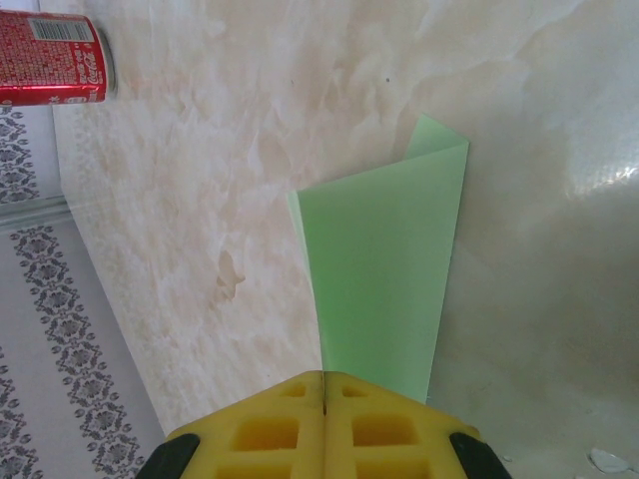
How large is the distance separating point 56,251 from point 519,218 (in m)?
0.863

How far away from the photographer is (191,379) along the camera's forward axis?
1.339 ft

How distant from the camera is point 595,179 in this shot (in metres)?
0.088

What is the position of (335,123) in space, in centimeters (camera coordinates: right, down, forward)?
(0.6, -4.4, 14.5)

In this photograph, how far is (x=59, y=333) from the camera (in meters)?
0.696

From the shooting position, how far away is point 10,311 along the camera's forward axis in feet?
2.236

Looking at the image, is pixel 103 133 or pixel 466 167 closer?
pixel 466 167

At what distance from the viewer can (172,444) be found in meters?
0.061

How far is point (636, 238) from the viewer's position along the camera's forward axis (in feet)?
0.279

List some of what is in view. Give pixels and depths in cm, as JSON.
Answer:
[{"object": "table", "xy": [201, 201], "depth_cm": 25.8}, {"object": "red can", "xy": [50, 58], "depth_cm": 28.5}]

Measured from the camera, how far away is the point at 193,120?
0.770ft

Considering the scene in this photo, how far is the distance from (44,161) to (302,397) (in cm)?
79.4

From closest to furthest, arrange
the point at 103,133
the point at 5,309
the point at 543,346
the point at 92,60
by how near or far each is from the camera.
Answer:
the point at 543,346
the point at 92,60
the point at 103,133
the point at 5,309

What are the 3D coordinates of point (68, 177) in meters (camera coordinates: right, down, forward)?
(-0.426, -0.113, 0.659)

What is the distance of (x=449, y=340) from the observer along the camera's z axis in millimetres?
133

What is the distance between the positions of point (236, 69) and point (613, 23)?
0.490ft

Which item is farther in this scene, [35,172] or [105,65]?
[35,172]

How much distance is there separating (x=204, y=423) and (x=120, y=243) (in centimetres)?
47.8
